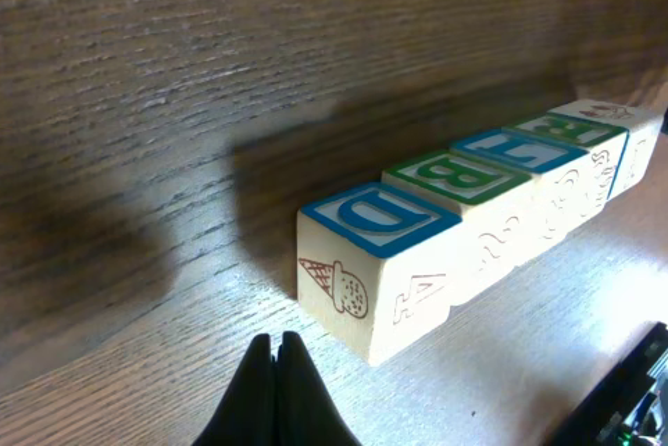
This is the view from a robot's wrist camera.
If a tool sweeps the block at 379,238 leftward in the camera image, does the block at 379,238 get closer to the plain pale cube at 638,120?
no

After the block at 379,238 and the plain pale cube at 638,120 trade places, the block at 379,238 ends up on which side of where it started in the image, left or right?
right

